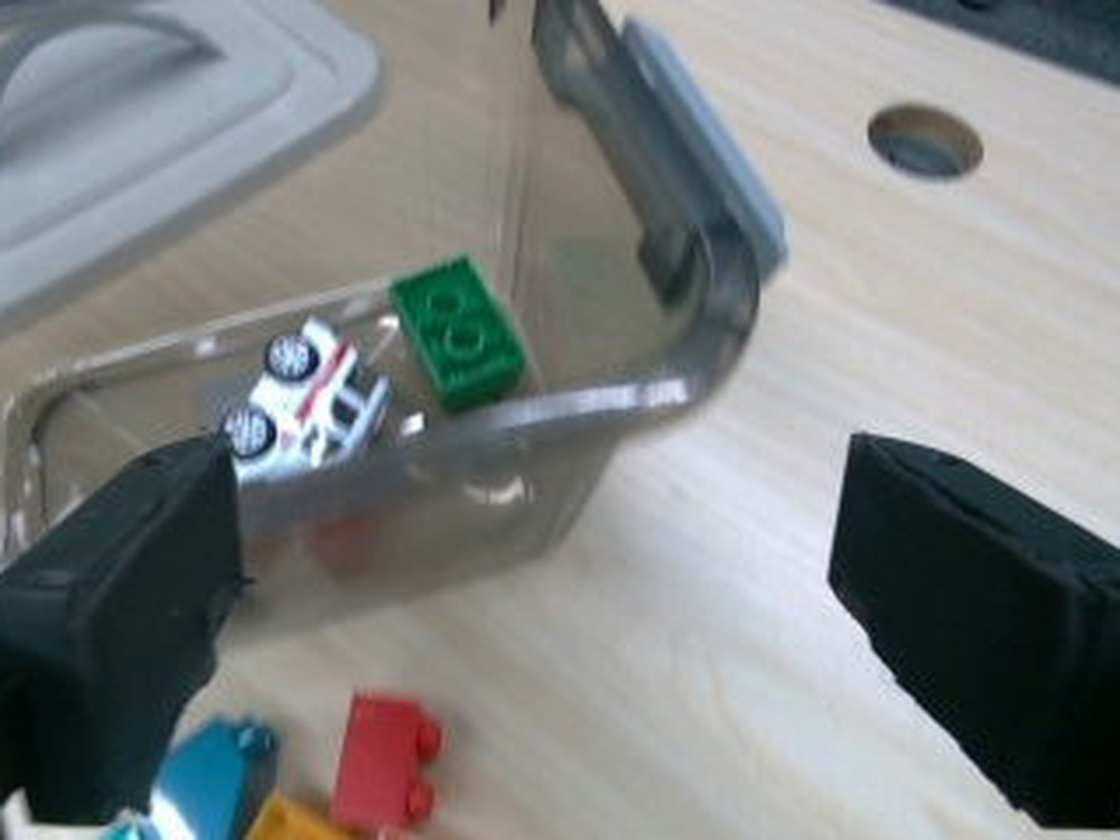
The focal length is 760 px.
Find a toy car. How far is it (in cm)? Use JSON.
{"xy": [306, 397], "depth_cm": 23.6}
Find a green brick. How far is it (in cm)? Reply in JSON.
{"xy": [460, 330], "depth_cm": 26.5}
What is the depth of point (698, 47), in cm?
37.6
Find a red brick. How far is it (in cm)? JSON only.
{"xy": [379, 754], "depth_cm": 19.7}
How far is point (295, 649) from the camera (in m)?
0.24
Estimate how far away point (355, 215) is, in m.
0.33
